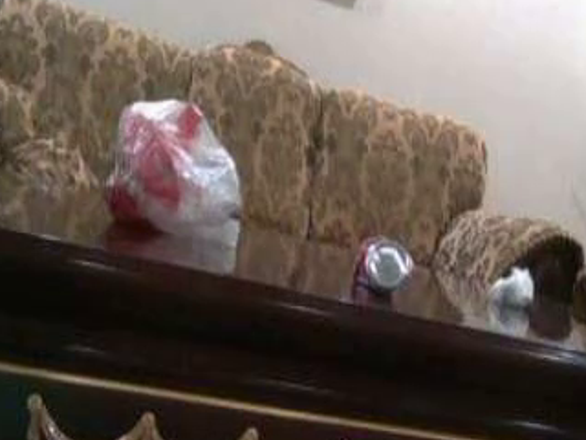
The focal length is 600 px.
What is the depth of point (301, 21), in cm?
273.4
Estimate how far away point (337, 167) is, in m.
2.48
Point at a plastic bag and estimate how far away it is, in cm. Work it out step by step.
Location: (174, 180)
Edge pixels: (114, 167), (235, 167)
Size in the image = 235 - 114 = 121 px
Actual size ≈ 15.7 cm
Depth = focal length · actual size / size in the image = 600 · 15.7 / 121 = 77.9 cm
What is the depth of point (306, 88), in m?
2.50
